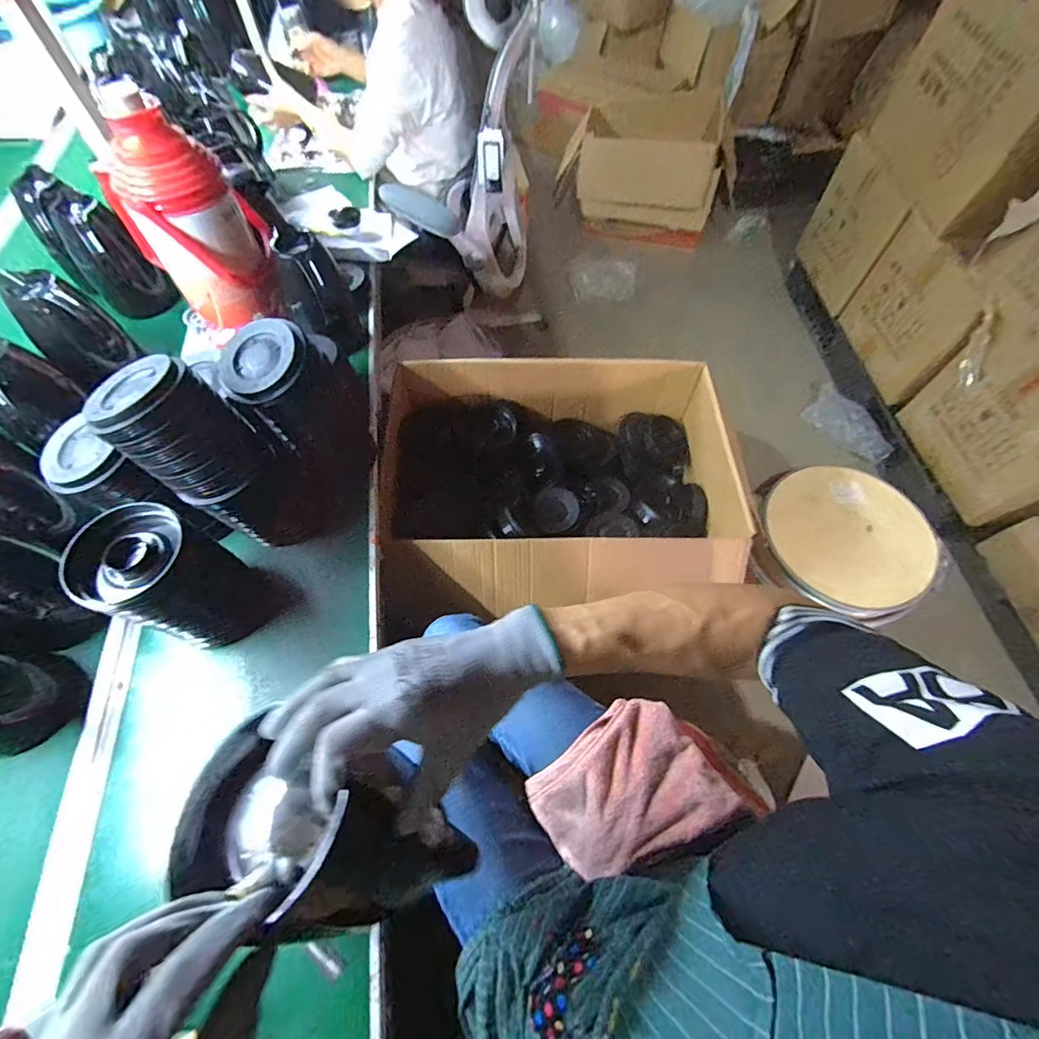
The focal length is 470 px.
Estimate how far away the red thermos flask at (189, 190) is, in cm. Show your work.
Opposite edges: (98, 84), (283, 317)
Real size ≈ 48.1 cm
Size in the image = sqrt((283 - 98)^2 + (317 - 84)^2) = 298 px
Distance = focal length * real size / size in the image = 470 * 48.1 / 298 = 75.9 cm
